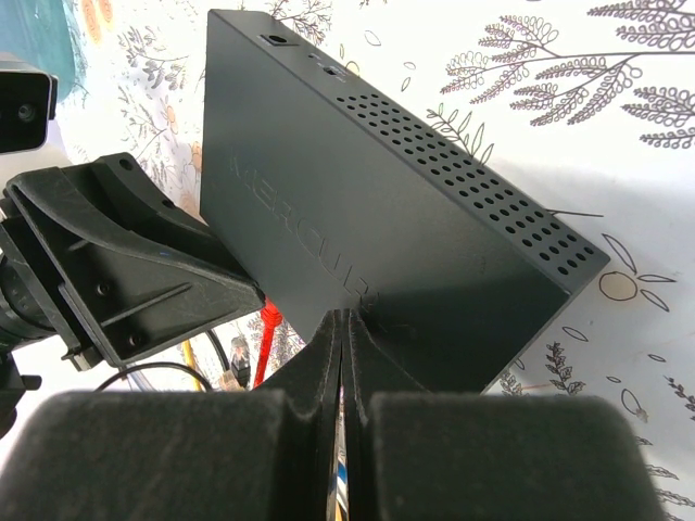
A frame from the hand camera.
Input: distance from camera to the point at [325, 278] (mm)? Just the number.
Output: 156
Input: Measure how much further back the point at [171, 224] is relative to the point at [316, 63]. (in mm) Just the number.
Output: 78
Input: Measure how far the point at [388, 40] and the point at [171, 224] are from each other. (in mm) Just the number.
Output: 145
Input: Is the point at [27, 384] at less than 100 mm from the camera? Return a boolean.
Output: False
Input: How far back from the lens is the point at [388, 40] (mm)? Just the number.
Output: 134
